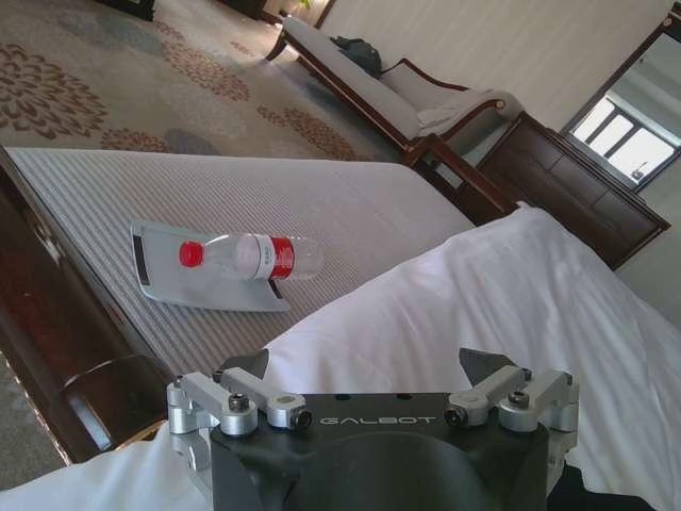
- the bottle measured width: 2.3 in
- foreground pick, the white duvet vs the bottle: the bottle
